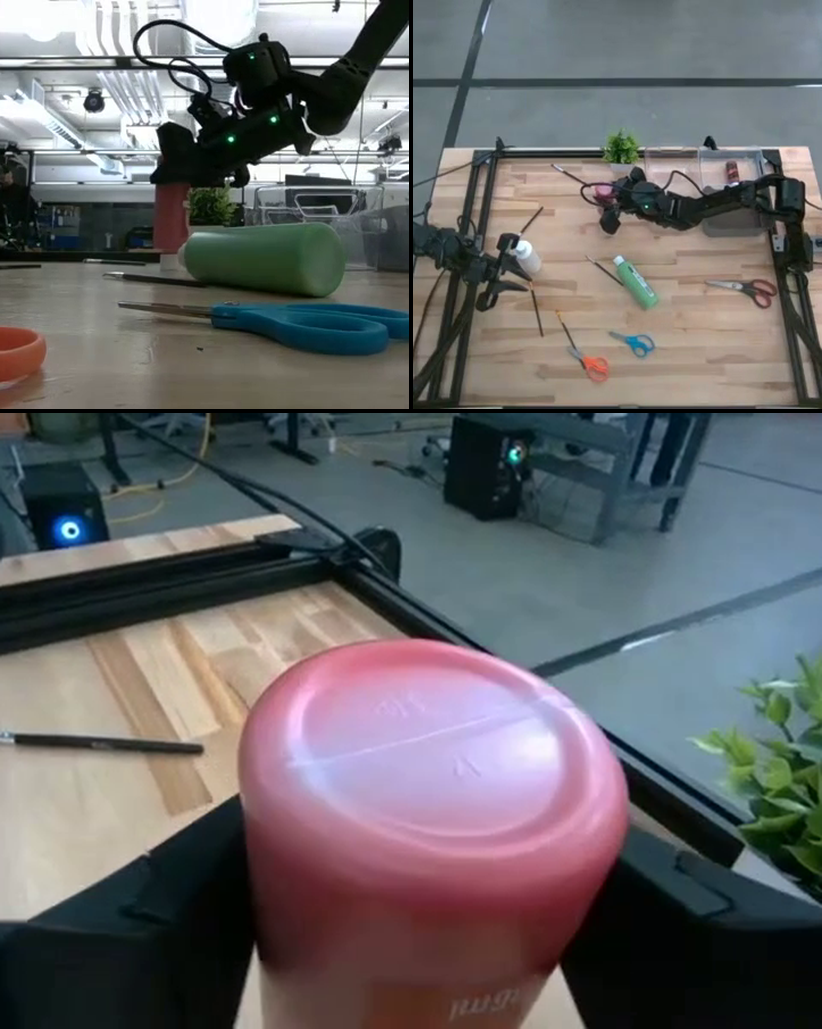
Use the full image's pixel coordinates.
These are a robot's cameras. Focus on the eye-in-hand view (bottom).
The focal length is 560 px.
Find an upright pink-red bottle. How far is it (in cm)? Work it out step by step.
Pixel: (433, 824)
Opposite edges: (247, 834), (624, 834)
Apparent span = 624 - 247 = 377 px
Physical span ≈ 4.5 cm
Depth = focal length · physical span / apparent span = 560 · 4.5 / 377 = 6.7 cm
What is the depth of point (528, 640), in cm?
207.5
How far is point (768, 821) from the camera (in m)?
0.163
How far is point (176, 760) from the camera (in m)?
0.300
